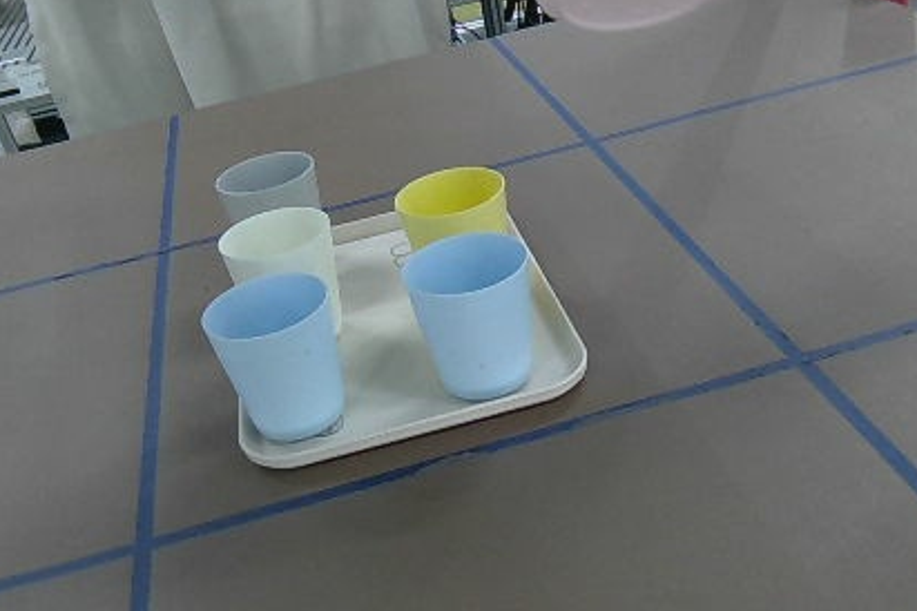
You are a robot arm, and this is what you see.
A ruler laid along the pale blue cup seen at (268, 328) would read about 4 inches.
